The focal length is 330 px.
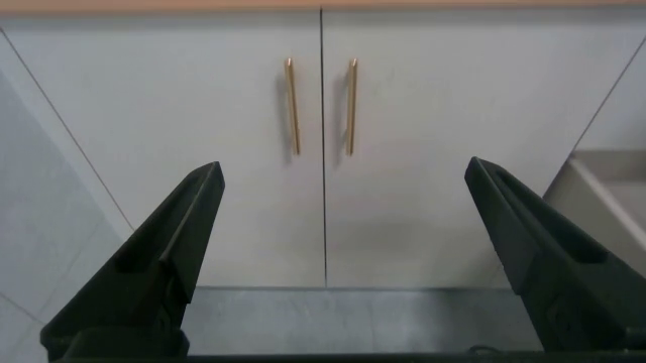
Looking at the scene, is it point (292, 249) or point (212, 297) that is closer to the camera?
point (292, 249)

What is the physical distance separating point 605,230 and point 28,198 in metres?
0.847

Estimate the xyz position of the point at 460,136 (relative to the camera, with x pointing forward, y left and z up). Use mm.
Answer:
(479, -207, 69)

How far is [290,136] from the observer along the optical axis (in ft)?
1.562

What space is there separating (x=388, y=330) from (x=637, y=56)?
0.712 meters

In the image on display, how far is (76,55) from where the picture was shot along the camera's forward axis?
396mm

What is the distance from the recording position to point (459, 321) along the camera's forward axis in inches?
32.87

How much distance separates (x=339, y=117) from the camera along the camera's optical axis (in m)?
0.453

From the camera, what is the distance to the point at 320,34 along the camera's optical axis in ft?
1.232

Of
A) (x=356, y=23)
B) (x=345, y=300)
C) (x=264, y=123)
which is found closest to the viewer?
(x=356, y=23)

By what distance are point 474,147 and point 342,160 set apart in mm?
201

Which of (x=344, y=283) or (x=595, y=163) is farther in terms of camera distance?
(x=344, y=283)

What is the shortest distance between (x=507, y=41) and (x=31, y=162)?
66.6cm

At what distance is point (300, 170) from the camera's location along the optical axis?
0.522 meters

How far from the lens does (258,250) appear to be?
0.675 meters

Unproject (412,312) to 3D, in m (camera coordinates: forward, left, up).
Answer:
(0.851, -0.242, -0.337)

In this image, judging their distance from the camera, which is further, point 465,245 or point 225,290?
point 225,290

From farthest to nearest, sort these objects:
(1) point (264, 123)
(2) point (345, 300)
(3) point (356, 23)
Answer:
(2) point (345, 300), (1) point (264, 123), (3) point (356, 23)

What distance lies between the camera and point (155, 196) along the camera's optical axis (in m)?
0.566

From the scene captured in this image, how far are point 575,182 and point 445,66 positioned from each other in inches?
12.67

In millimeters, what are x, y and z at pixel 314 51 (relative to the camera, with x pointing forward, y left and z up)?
(389, 6, 157)

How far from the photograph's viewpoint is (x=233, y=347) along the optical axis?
793mm

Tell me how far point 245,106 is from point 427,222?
1.287 ft
